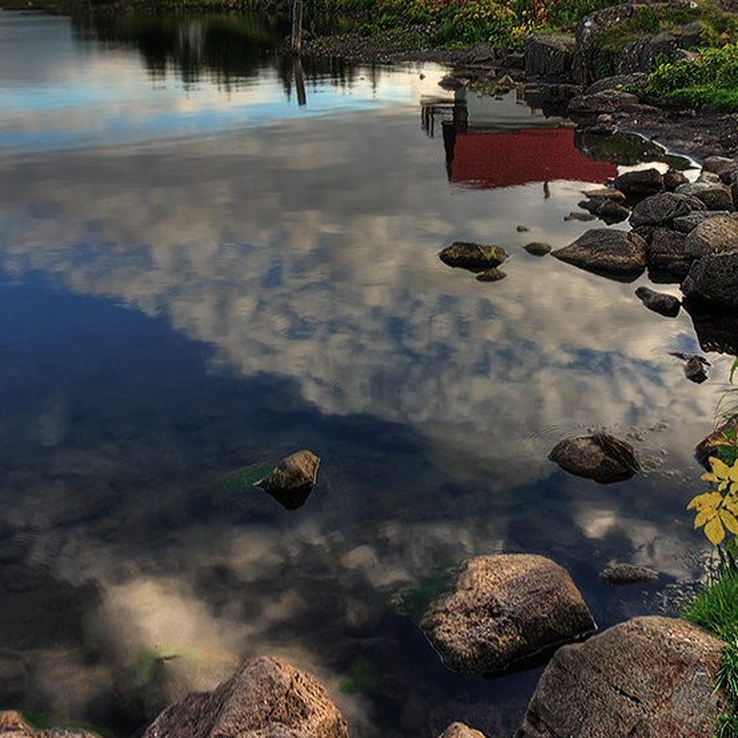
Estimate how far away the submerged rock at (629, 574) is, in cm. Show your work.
Edge pixels: (600, 574), (658, 574)
Actual size ≈ 35.3 cm
Size in pixels = 658 - 600 = 58 px
Focal length ≈ 910 px
Distance = focal length × actual size / size in pixels = 910 × 35.3 / 58 = 553.8 cm
